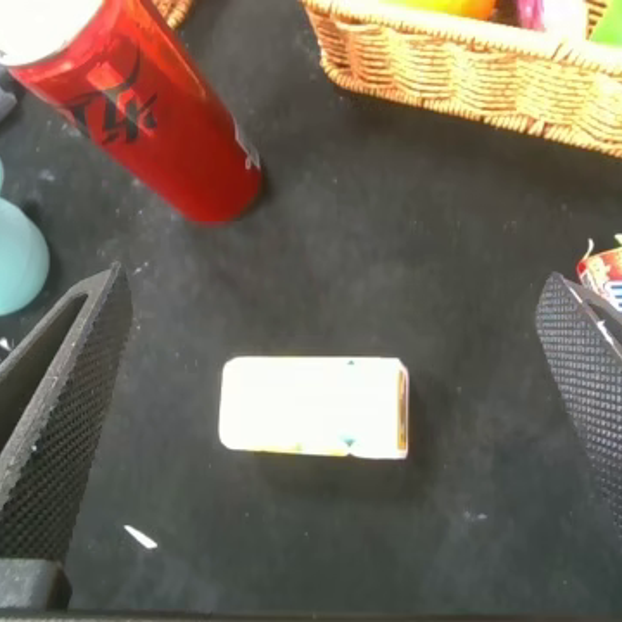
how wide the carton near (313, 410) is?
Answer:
Approx. 1.6 inches
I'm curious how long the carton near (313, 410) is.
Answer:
Approx. 3.3 inches
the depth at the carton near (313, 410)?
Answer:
Approx. 9.3 inches
